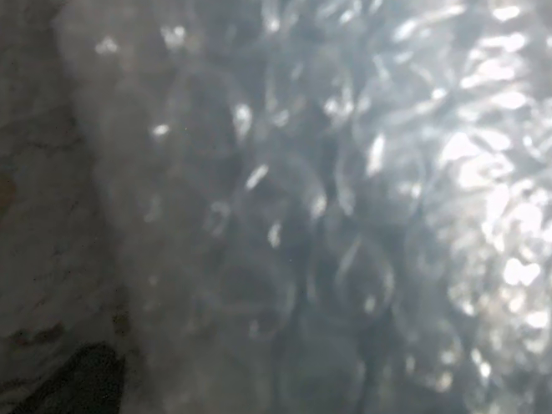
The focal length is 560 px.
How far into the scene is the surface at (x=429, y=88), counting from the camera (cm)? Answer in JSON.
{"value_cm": 6.2}
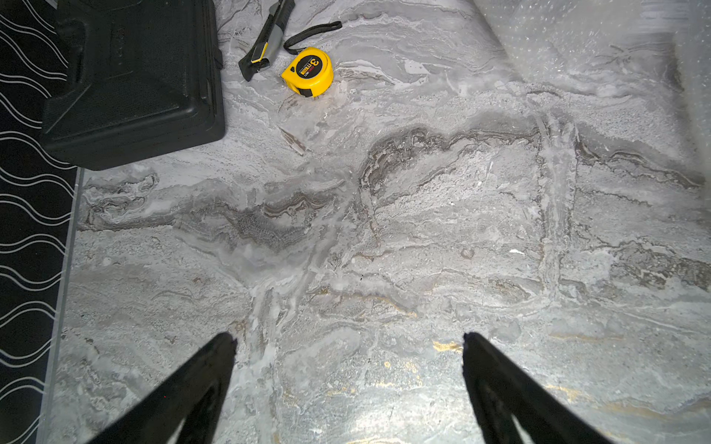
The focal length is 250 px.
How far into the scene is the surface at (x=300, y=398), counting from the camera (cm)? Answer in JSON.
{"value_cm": 25.2}
